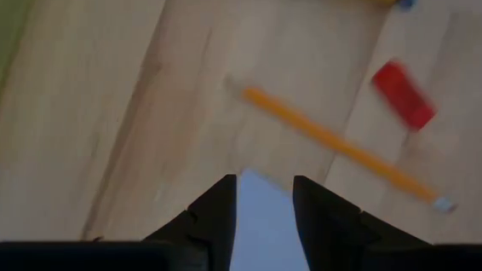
Aligning the claw with the small red block in the gripper frame takes 0.09 m right and 0.03 m up.
Looking down the gripper's axis, the fingertips are behind the small red block by 0.10 m.
